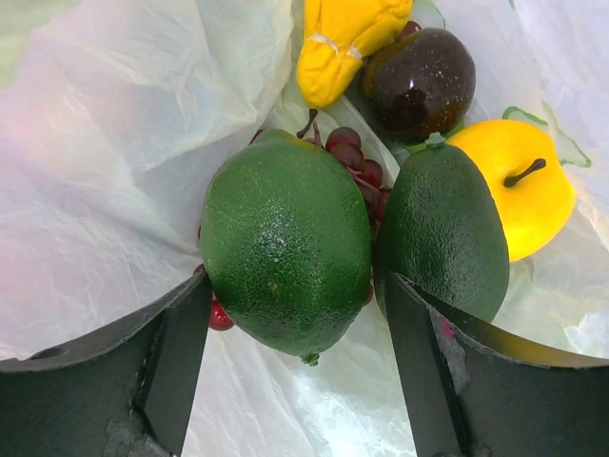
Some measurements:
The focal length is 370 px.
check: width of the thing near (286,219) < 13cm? Yep.
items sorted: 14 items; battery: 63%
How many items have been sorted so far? 14 items have been sorted so far.
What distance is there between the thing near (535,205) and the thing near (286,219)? ~12.5cm.
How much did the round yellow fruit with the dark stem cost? I can't tell what it cost from the photo.
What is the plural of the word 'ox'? Oxen
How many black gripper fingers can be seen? Two fingers
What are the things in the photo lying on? Pale, crinkled plastic
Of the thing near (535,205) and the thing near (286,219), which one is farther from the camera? The thing near (535,205).
